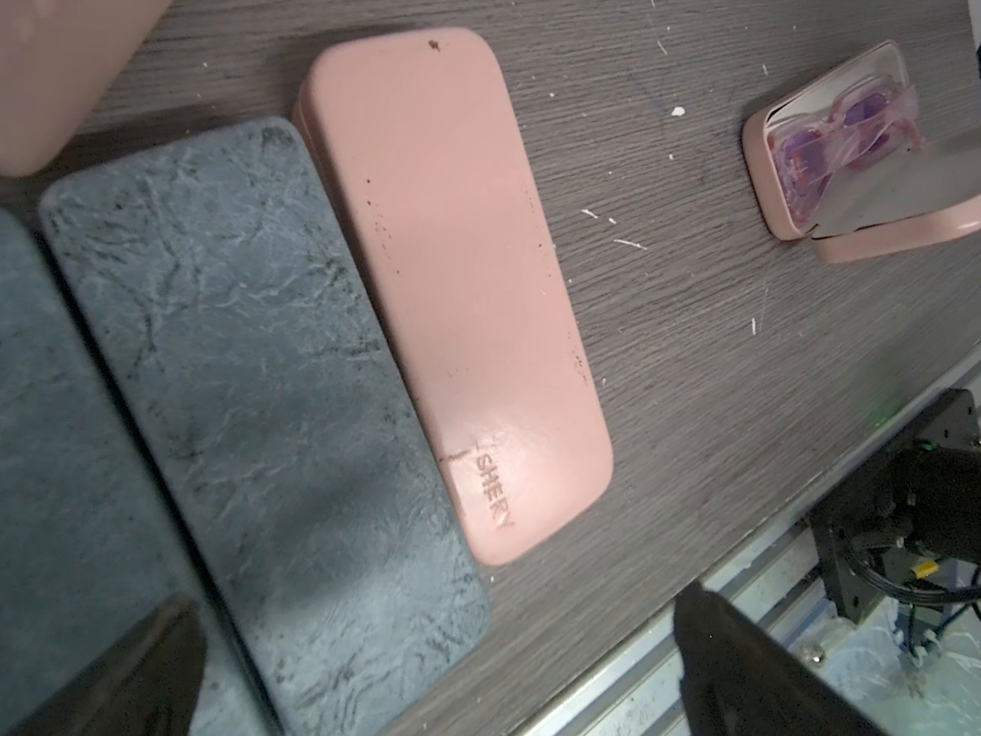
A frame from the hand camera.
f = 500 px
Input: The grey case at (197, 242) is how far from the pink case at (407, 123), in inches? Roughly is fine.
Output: 3
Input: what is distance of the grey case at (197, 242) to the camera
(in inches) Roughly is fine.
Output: 5
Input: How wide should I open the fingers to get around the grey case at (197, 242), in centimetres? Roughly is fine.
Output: 6
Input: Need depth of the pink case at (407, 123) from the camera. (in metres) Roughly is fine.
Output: 0.15
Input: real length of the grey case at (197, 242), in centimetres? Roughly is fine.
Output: 15
